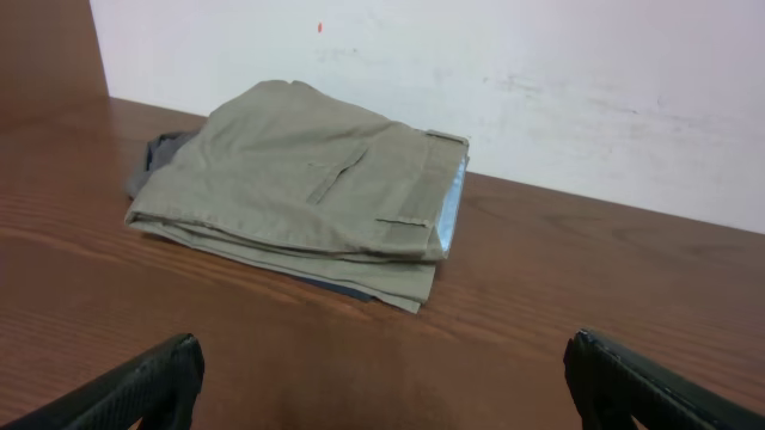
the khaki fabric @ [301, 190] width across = 26 cm.
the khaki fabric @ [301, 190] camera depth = 36 cm.
